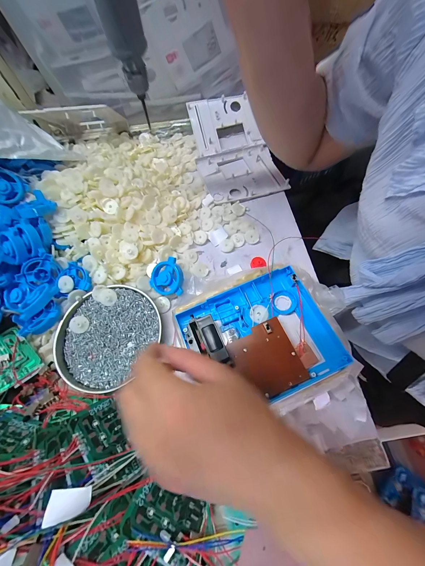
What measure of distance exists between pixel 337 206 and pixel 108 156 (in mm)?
858

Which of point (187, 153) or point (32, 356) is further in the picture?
point (187, 153)

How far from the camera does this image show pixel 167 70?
0.41 metres

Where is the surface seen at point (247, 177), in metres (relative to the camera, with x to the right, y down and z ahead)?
(0.066, -0.199, 0.419)

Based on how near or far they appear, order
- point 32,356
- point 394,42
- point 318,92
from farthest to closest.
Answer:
point 32,356 → point 318,92 → point 394,42

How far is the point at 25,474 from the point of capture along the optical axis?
18.2 cm

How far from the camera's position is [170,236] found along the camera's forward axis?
0.35 m

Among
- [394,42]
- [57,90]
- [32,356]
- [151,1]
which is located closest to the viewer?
[394,42]

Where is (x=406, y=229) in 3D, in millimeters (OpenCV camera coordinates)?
(177, -49, 203)

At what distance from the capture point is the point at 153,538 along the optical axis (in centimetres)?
18.5

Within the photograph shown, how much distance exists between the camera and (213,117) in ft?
1.49

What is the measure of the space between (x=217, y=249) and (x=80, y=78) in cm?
43.4

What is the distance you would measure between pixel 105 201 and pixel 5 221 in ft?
0.46

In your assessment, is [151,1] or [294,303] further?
[151,1]

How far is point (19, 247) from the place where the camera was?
31.6 cm

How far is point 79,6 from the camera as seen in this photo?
0.35 metres

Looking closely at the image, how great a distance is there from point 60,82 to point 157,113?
0.574 feet

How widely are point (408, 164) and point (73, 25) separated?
590 mm

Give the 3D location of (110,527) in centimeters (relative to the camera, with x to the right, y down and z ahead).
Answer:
(-8.4, 20.2, 18.3)

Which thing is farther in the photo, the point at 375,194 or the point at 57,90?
the point at 57,90

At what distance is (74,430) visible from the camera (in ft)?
0.73

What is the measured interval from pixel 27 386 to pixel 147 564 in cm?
21.7

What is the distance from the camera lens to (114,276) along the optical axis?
0.33 metres
